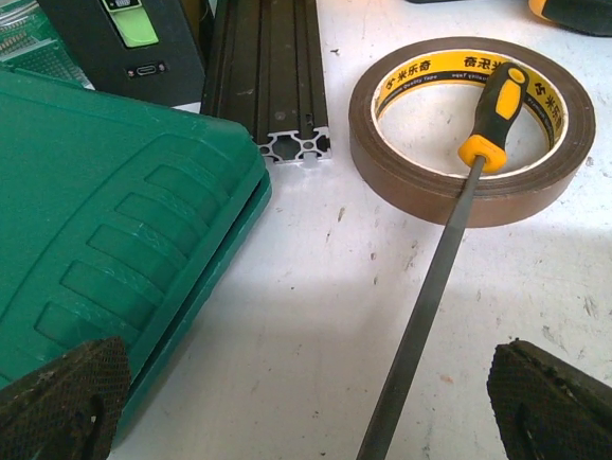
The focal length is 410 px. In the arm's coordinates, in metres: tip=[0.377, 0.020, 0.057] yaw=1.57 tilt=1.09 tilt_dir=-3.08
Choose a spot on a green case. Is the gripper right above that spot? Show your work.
Green case: at (113, 207)
Where the gripper would land: (329, 409)
Offset right in the image ~ -0.063 m
Offset up in the image ~ 0.050 m
Image right, in the arm's axes = (cos(yaw), sin(yaw)) = (cos(1.57), sin(1.57)) = (0.001, 1.000)
Image up, in the arm's axes = (-sin(yaw), cos(yaw)) = (-1.000, 0.001)
Move = offset right * image right + offset up * image up = -0.063 * (0.001, 1.000) + 0.050 * (-1.000, 0.001) = (-0.050, -0.063) m
Target = tip + move = (0.377, 0.020) + (-0.050, -0.063) = (0.327, -0.043) m
Distance to move = sqrt((-0.050)**2 + (-0.063)**2) = 0.080 m
Lined up (within 0.02 m)? 0.080 >= 0.02, so no
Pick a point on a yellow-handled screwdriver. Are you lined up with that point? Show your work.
Yellow-handled screwdriver: at (499, 106)
Where the gripper would land: (329, 409)
Offset right in the image ~ 0.073 m
Offset up in the image ~ 0.106 m
Image right, in the arm's axes = (cos(yaw), sin(yaw)) = (cos(1.57), sin(1.57)) = (0.001, 1.000)
Image up, in the arm's axes = (-sin(yaw), cos(yaw)) = (-1.000, 0.001)
Move = offset right * image right + offset up * image up = 0.073 * (0.001, 1.000) + 0.106 * (-1.000, 0.001) = (-0.106, 0.073) m
Target = tip + move = (0.377, 0.020) + (-0.106, 0.073) = (0.271, 0.093) m
Distance to move = sqrt((-0.106)**2 + 0.073**2) = 0.129 m
Lined up (within 0.02 m)? 0.129 >= 0.02, so no
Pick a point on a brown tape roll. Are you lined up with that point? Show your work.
Brown tape roll: at (508, 198)
Where the gripper would land: (329, 409)
Offset right in the image ~ 0.068 m
Offset up in the image ~ 0.065 m
Image right, in the arm's axes = (cos(yaw), sin(yaw)) = (cos(1.57), sin(1.57)) = (0.001, 1.000)
Image up, in the arm's axes = (-sin(yaw), cos(yaw)) = (-1.000, 0.001)
Move = offset right * image right + offset up * image up = 0.068 * (0.001, 1.000) + 0.065 * (-1.000, 0.001) = (-0.065, 0.068) m
Target = tip + move = (0.377, 0.020) + (-0.065, 0.068) = (0.312, 0.088) m
Distance to move = sqrt((-0.065)**2 + 0.068**2) = 0.094 m
Lined up (within 0.02 m)? 0.094 >= 0.02, so no
